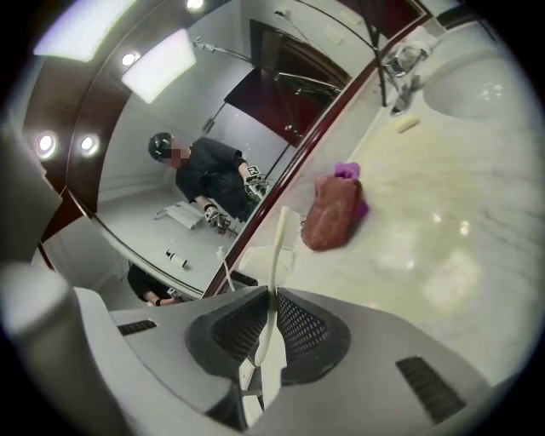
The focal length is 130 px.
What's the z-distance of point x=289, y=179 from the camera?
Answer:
0.320 m
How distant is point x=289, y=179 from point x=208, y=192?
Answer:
0.799 m
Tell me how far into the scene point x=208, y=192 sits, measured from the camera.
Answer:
0.899 m
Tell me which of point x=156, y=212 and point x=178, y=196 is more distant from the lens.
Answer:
point x=178, y=196
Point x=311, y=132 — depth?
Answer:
0.293 m
